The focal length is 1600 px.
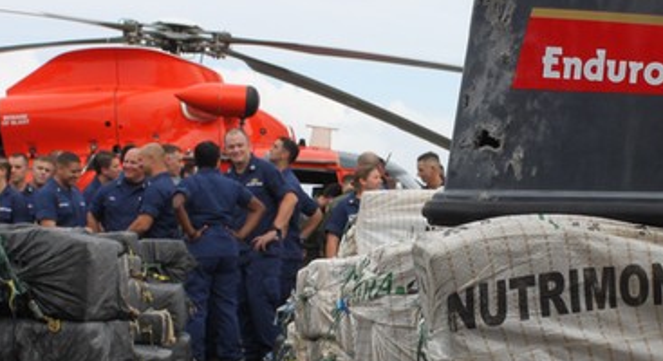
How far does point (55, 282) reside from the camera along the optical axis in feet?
24.4

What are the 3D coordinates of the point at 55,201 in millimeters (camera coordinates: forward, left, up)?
(14294, 2408, -183)

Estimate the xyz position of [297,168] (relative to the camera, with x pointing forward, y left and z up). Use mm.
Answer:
(22152, 467, 161)

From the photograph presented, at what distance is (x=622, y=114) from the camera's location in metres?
2.74

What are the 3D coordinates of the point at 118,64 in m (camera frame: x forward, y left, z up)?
(19.61, 2.55, 1.40)

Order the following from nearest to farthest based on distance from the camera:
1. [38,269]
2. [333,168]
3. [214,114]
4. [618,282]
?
1. [618,282]
2. [38,269]
3. [214,114]
4. [333,168]

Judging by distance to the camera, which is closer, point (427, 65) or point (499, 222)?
point (499, 222)

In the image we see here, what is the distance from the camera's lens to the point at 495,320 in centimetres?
262

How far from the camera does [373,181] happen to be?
12635 mm

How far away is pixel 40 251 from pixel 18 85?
43.0 feet

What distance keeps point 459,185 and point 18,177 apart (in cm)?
1284

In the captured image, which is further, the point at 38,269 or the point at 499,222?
the point at 38,269

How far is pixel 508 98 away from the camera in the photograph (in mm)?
2850

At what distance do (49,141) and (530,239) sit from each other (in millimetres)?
16795

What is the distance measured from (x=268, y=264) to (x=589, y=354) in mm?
12770

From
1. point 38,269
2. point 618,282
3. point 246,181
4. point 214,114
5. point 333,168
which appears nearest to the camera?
point 618,282

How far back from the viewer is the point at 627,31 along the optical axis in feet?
8.98

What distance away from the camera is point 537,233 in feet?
8.57

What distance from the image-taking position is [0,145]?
2023cm

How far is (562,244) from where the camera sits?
260 cm

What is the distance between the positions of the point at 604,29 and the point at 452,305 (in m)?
0.55

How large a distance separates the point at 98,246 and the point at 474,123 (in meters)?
4.92

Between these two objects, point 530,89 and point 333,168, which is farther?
point 333,168
